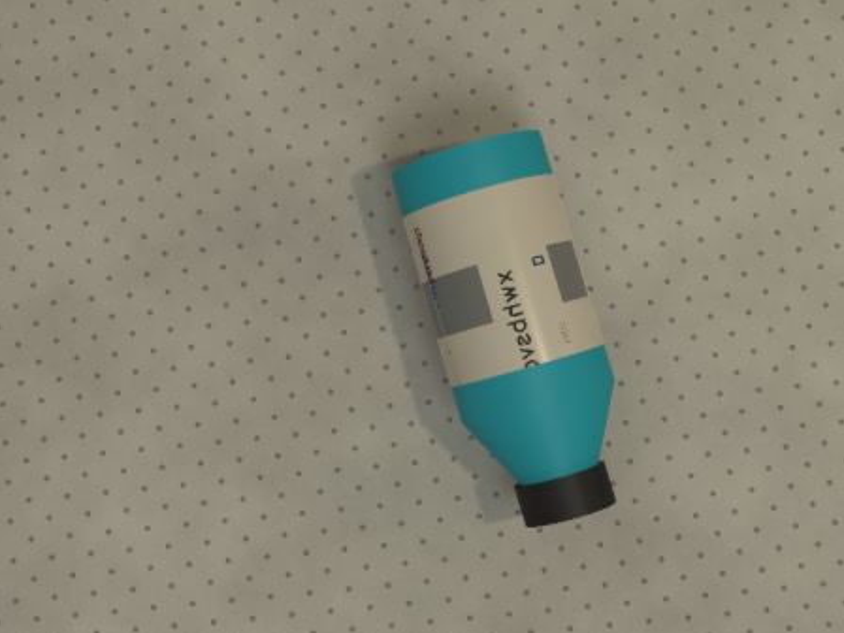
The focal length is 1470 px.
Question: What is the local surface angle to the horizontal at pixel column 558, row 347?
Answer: 20°

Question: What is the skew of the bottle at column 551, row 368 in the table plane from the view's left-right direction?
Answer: 74°

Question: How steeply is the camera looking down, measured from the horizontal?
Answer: 88°

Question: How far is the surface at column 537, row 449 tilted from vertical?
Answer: 57°

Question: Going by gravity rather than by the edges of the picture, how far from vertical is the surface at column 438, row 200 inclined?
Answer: 56°

